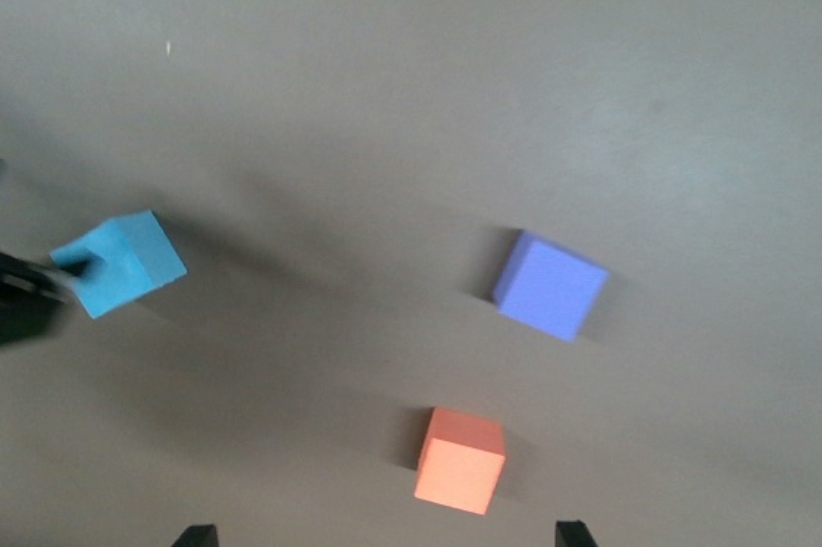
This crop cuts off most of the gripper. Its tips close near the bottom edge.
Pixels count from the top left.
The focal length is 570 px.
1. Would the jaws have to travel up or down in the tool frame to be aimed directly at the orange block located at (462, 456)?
down
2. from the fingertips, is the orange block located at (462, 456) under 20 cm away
no
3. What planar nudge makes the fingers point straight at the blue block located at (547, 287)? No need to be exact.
right 10 cm and up 6 cm
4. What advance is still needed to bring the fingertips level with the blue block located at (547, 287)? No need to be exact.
about 26 cm
